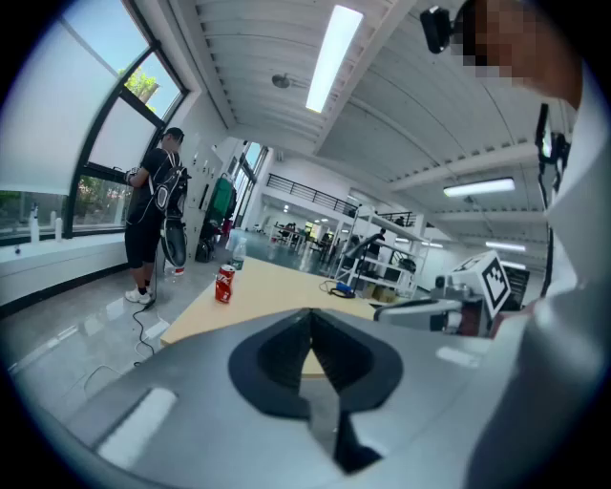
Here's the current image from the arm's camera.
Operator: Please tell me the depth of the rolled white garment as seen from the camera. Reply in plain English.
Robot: I don't see any rolled white garment in this image.
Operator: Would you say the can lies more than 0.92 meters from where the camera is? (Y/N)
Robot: N
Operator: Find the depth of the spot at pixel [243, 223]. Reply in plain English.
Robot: The scene depth at the spot at pixel [243, 223] is 4.32 meters.
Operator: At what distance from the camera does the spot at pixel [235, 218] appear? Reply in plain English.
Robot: The spot at pixel [235, 218] has a depth from the camera of 4.17 meters.
